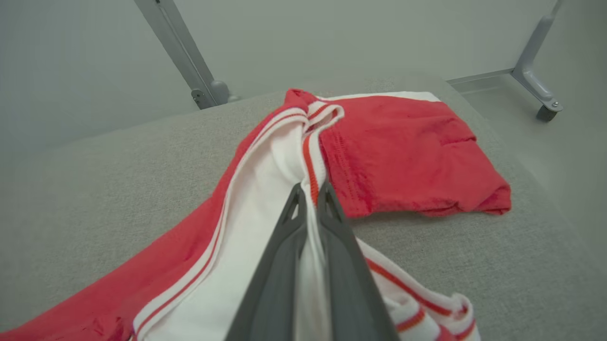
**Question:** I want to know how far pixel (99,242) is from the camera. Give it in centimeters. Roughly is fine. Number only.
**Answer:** 24

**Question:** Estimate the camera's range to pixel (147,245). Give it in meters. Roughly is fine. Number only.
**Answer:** 0.22

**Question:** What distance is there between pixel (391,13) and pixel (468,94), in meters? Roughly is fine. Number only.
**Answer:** 0.46

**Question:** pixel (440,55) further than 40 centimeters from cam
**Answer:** Yes

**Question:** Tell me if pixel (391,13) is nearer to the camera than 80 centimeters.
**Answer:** Yes

